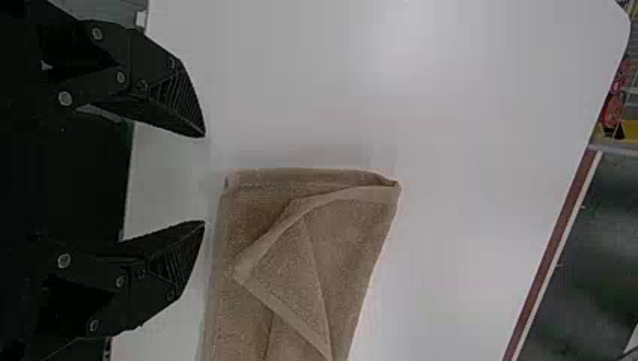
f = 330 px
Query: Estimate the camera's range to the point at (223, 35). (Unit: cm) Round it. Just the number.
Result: 20
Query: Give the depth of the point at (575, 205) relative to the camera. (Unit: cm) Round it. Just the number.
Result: 251
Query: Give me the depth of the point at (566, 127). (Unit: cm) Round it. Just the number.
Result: 45
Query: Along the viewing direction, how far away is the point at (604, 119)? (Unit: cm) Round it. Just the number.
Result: 125
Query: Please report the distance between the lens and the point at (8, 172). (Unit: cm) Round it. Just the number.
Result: 9
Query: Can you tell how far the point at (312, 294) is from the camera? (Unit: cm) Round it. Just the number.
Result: 27
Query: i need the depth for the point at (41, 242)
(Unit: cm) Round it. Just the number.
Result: 9
